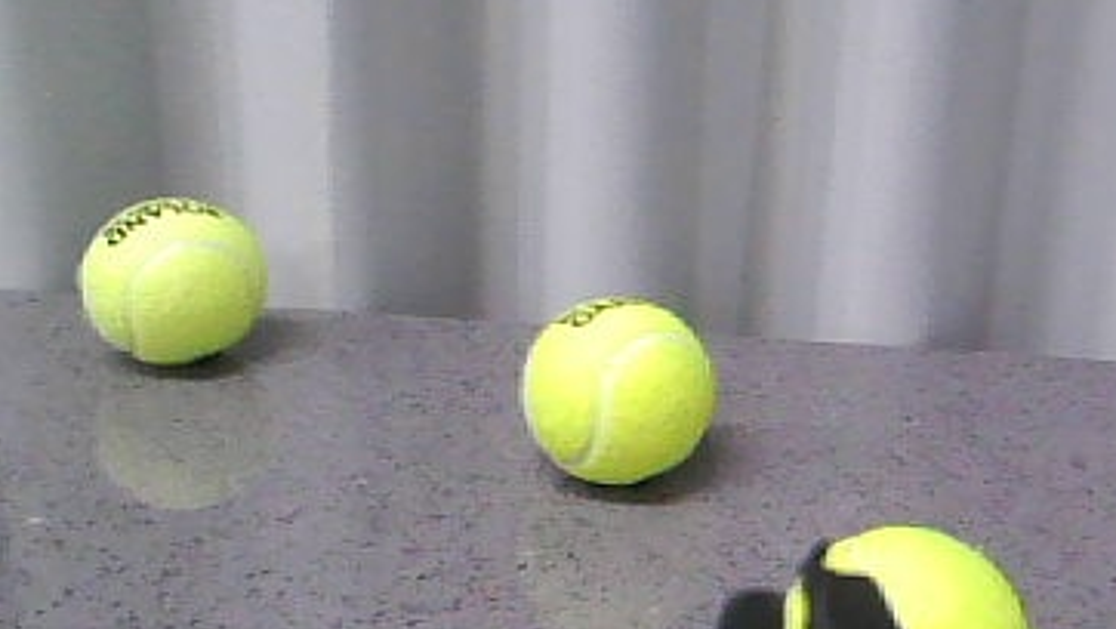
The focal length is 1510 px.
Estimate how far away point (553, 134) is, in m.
0.677
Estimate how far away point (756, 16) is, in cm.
67.3
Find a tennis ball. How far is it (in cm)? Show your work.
Position in the image: (618, 390)
Endpoints: (522, 391), (713, 391)
Span in pixels = 713 - 522 = 191 px
True span ≈ 6.7 cm
Depth = focal length · true span / span in pixels = 1510 · 6.7 / 191 = 53.0 cm
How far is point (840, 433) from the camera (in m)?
0.604
